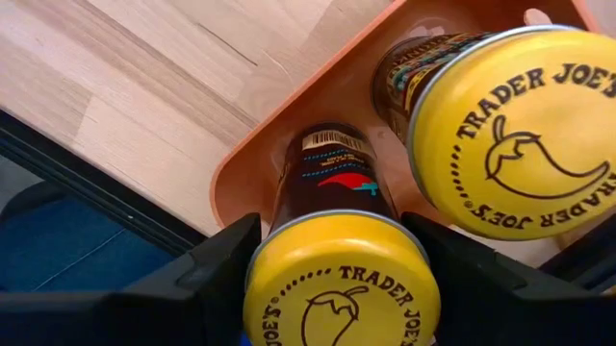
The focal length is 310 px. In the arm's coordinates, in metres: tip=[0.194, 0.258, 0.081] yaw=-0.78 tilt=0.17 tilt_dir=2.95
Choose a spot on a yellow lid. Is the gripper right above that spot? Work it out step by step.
Yellow lid: pixel (343, 291)
Going straight down, the gripper lands at: (335, 225)
Gap right in the image ≈ 0.004 m
Gap up in the image ≈ 0.010 m (measured in the arm's xy plane; from this camera angle, the point appears below the landing spot)
Image right, in the arm's axes = (cos(yaw), sin(yaw)) = (cos(-0.78), sin(-0.78)) = (0.711, -0.703)
Image up, in the arm's axes = (-sin(yaw), cos(yaw)) = (0.703, 0.711)
Move = gap right · image right + gap up · image up = 0.004 · (0.711, -0.703) + 0.010 · (0.703, 0.711) = (0.010, 0.004) m
Target = tip + move = (0.194, 0.258) + (0.010, 0.004) = (0.204, 0.262) m
Length of the move = √(0.010² + 0.004²) = 0.011 m
Lined up (within 0.02 m)? 0.011 < 0.02, so yes
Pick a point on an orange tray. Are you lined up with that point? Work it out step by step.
Orange tray: pixel (332, 97)
Going straight down, the gripper lands at: (335, 225)
Gap right in the image ≈ -0.008 m
Gap up in the image ≈ 0.026 m
Image right, in the arm's axes = (cos(yaw), sin(yaw)) = (cos(-0.78), sin(-0.78)) = (0.711, -0.703)
Image up, in the arm's axes = (-sin(yaw), cos(yaw)) = (0.703, 0.711)
Move = gap right · image right + gap up · image up = -0.008 · (0.711, -0.703) + 0.026 · (0.703, 0.711) = (0.013, 0.024) m
Target = tip + move = (0.194, 0.258) + (0.013, 0.024) = (0.207, 0.282) m
Length of the move = √(0.013² + 0.024²) = 0.027 m
Lined up (within 0.02 m)? 0.027 ≥ 0.02, so no
